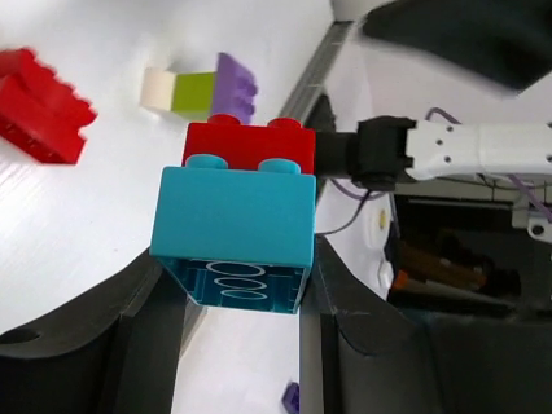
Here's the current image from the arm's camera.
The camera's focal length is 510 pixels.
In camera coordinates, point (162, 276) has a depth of 4.4 inches.
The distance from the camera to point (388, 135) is 24.1 inches.
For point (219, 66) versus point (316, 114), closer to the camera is point (219, 66).
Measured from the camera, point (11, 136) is 11.2 inches away.
